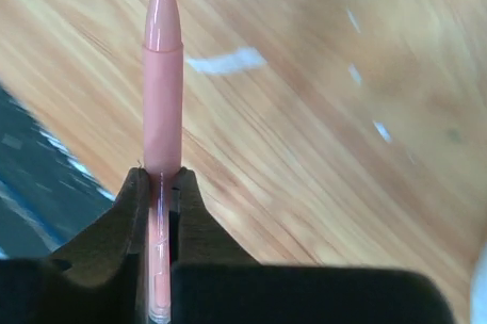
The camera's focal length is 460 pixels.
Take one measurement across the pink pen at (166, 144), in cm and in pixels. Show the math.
True size ≈ 1.0 cm
Edges: (144, 144), (180, 144)
Size in the image = 180 - 144 = 36 px
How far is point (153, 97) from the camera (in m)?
0.12
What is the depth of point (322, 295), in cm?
3.2
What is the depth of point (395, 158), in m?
0.19
